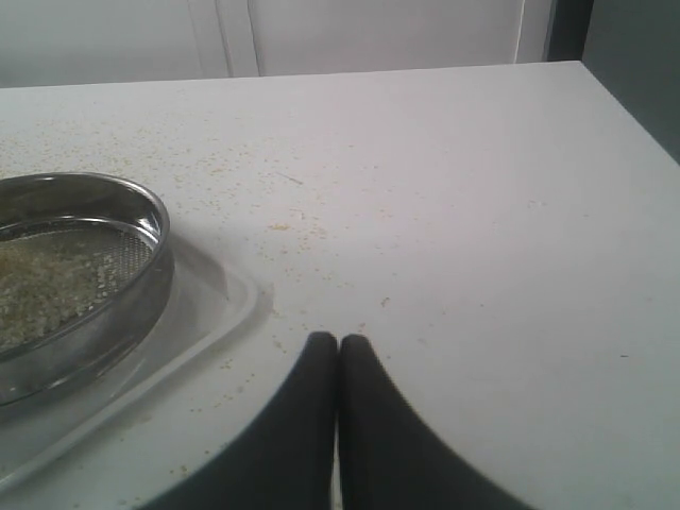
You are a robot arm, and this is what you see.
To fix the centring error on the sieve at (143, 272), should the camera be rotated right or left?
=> left
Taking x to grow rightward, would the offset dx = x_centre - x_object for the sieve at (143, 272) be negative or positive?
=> positive
